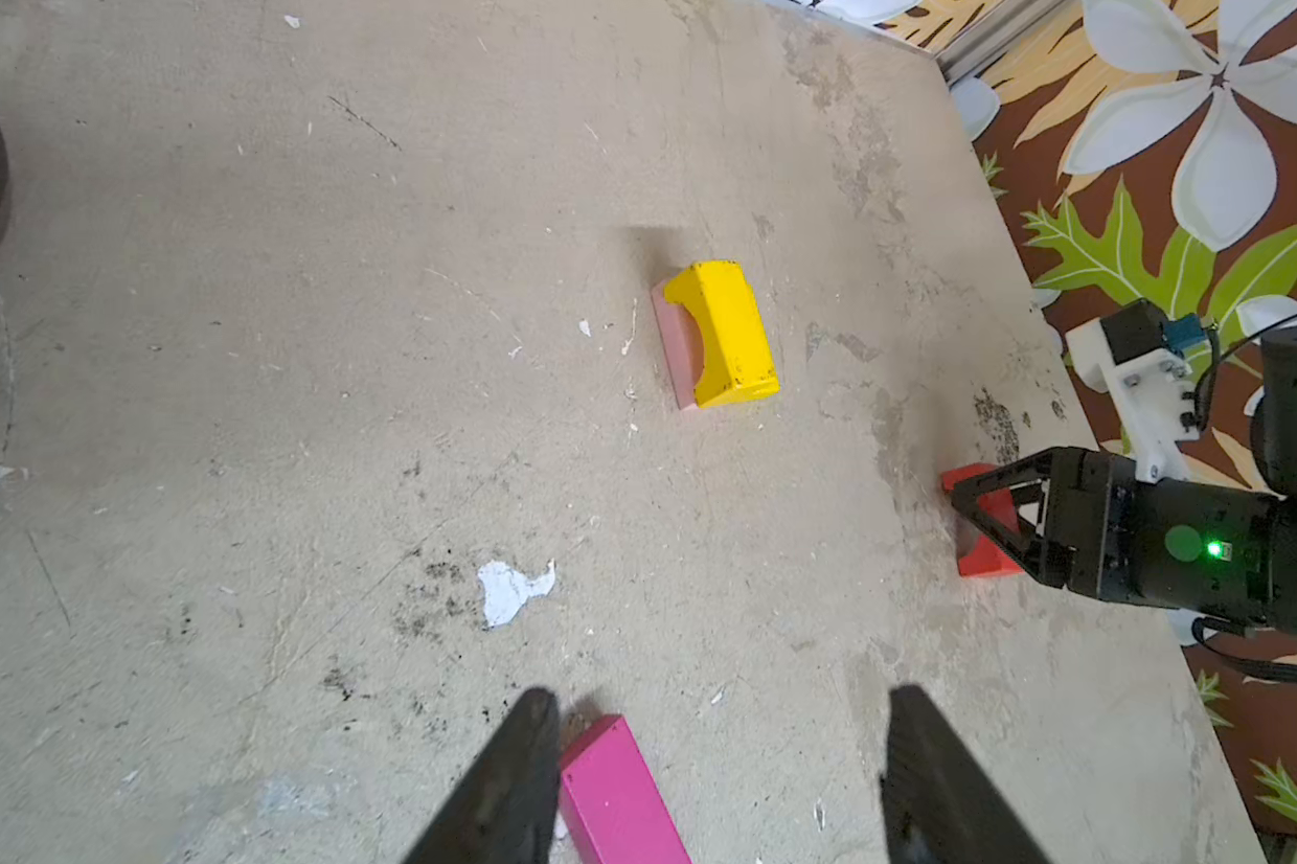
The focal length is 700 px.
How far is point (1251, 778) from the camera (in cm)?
61.6
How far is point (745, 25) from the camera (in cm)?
50.3
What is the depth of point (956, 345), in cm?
52.7
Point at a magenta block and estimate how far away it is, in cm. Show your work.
Pixel: (627, 832)
Edge pixels: (579, 852), (670, 812)
Size in the image = sqrt((670 - 579)^2 + (852 - 812)^2) = 99 px
Physical size: about 3.3 cm
Depth = focal length * physical size / size in the image = 700 * 3.3 / 99 = 23.3 cm
